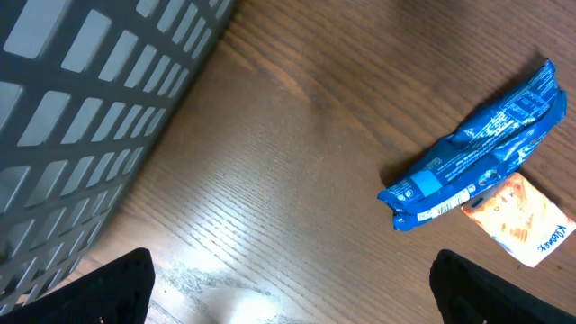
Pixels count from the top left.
Question: Lateral offset direction of the orange packet near (525, 221) relative to the TCP: left or right?
Answer: Right

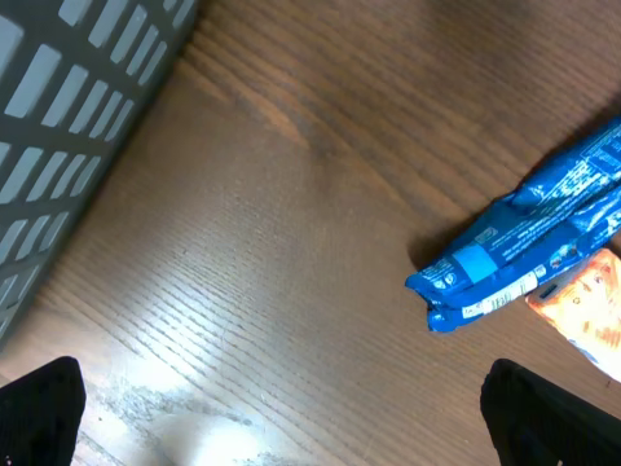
Question: Lateral offset direction of the packet near (615, 317) relative to the TCP: left or right?
Answer: Right

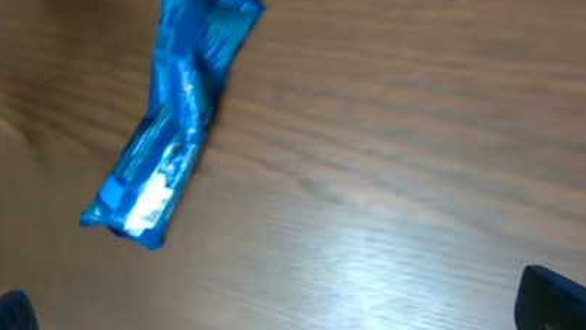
Question: Lateral offset direction of the blue packet near (210, 8) relative to the TCP: left or right?
Answer: Left

